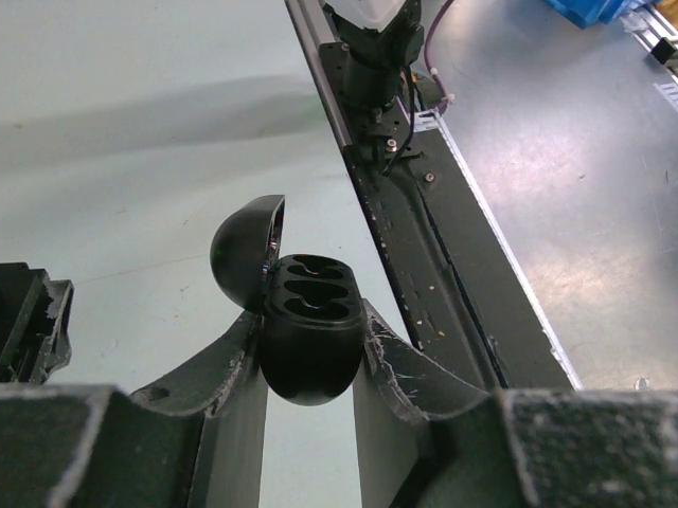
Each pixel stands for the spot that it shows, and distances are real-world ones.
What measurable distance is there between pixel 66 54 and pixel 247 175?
28.4cm

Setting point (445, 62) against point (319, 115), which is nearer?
point (319, 115)

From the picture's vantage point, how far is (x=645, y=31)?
0.707 metres

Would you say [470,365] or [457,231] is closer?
[470,365]

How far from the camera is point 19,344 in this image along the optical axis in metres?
0.244

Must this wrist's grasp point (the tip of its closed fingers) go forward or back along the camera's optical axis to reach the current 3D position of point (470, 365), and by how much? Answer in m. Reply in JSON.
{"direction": "forward", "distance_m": 0.247}

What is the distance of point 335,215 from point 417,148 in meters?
0.133

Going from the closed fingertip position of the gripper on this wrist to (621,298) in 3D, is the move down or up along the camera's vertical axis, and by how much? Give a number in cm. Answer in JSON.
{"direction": "down", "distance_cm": 2.5}

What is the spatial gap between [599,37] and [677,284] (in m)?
0.411

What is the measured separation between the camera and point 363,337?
110 millimetres

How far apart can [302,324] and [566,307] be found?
0.400 m

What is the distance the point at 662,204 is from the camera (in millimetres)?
526

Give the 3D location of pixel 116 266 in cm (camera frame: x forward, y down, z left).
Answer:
(39.8, 1.1, 20.0)

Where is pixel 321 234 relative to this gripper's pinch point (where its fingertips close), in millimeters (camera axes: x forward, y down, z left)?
(298, -38, 9)

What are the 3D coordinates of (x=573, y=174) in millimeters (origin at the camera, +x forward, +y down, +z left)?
(532, -92, -268)

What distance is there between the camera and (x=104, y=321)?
0.372 meters

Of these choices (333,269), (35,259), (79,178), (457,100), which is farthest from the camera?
(457,100)

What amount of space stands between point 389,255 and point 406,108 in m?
0.197

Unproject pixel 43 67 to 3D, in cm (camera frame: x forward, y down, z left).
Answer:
(51.0, -21.8, 34.3)

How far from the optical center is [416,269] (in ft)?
1.433

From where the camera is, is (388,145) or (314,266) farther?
(388,145)

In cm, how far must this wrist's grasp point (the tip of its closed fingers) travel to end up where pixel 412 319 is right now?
27.5

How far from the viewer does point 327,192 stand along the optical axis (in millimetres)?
475

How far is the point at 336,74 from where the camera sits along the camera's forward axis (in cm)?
55.6

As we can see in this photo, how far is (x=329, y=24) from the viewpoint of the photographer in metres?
0.620

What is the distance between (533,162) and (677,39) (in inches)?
14.02

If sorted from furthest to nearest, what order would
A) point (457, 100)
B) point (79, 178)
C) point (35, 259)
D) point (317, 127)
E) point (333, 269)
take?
point (457, 100) → point (317, 127) → point (79, 178) → point (35, 259) → point (333, 269)
